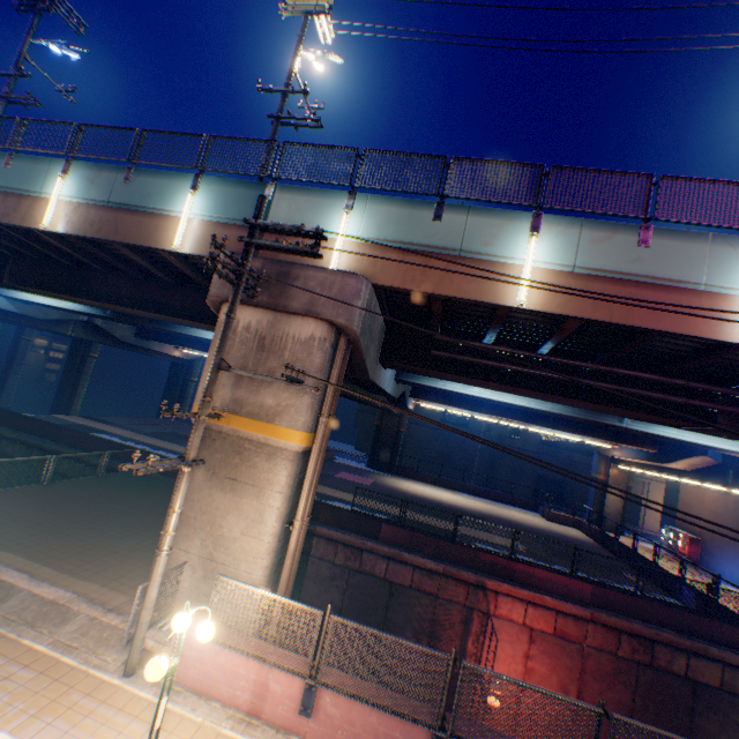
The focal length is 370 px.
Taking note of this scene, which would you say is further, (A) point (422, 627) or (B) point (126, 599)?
(A) point (422, 627)

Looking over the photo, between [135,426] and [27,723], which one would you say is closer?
[27,723]

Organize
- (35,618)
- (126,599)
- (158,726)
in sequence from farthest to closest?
(126,599) > (35,618) > (158,726)

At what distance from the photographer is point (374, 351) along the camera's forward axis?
12.2 metres

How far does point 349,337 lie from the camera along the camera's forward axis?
9859 mm

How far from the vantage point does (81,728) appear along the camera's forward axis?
5.91 metres

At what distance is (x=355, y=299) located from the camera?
9320 millimetres

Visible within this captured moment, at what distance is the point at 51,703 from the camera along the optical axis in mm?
6191

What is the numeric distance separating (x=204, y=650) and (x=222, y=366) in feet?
18.1

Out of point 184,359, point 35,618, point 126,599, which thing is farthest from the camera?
point 184,359

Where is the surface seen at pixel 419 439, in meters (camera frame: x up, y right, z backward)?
(-9.32, 6.70, -49.31)

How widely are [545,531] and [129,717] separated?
93.4 feet

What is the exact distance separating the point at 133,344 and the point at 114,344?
4.81ft

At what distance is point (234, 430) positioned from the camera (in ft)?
30.4

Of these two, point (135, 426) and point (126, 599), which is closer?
point (126, 599)

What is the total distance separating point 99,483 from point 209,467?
1087 centimetres

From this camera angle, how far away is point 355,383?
16516 millimetres

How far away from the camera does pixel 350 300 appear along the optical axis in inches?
365

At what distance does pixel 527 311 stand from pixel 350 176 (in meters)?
6.13

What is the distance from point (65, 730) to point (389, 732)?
5212 mm

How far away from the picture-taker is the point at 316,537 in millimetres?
17453

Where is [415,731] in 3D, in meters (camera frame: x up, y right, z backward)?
(-6.21, 0.78, -6.34)

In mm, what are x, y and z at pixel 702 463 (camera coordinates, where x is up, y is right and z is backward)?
(-5810, 20567, -22812)
